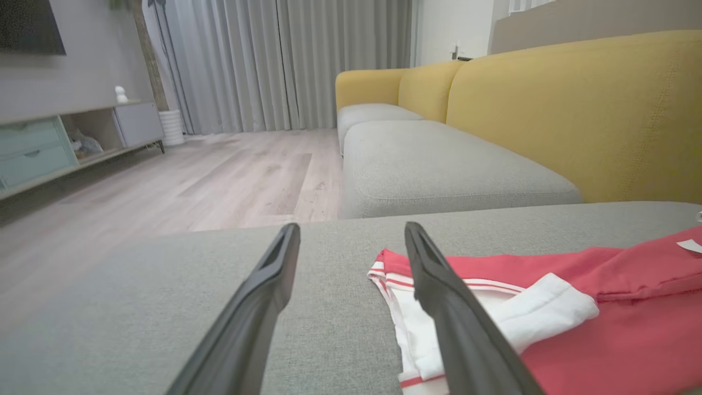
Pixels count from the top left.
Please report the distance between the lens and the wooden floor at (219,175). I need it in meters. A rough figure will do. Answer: 1.85 meters
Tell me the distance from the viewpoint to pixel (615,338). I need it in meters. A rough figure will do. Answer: 0.19 meters
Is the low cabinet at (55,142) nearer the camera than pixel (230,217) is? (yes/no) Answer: no
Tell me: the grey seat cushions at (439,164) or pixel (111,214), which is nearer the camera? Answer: the grey seat cushions at (439,164)
